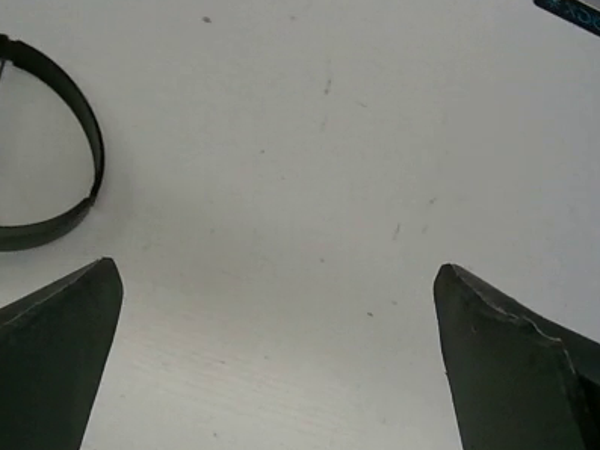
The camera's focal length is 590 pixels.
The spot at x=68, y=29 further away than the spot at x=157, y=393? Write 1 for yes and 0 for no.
1

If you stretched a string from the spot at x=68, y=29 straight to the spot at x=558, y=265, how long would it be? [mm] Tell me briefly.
Approximately 431 mm.

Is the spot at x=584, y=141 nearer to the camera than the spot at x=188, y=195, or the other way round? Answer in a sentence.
The spot at x=188, y=195 is closest.

